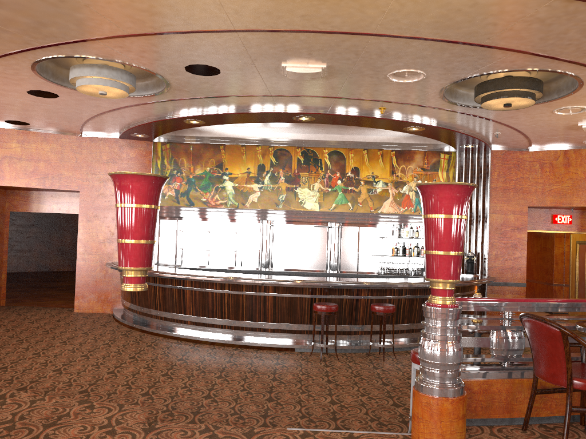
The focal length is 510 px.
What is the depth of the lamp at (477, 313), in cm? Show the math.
Opposite edges: (479, 292), (474, 324)
Physical size ≈ 29.4 cm
Size in pixels = √((479 − 474)² + (324 − 292)²) = 32 px
Distance = focal length × physical size / size in pixels = 510 × 29.4 / 32 = 468.6 cm
